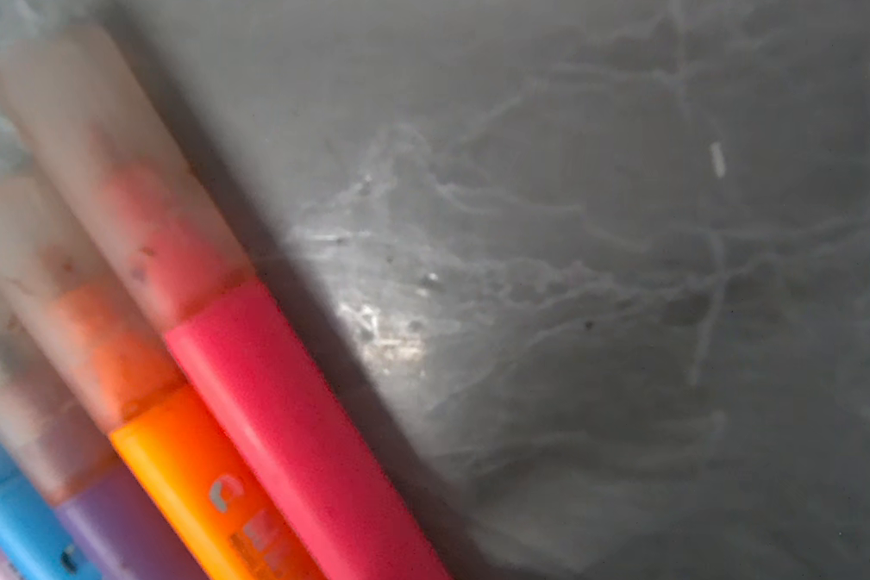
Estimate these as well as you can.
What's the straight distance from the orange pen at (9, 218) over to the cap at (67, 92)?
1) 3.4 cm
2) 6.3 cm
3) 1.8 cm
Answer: 3
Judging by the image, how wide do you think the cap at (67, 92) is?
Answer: 1.6 cm.
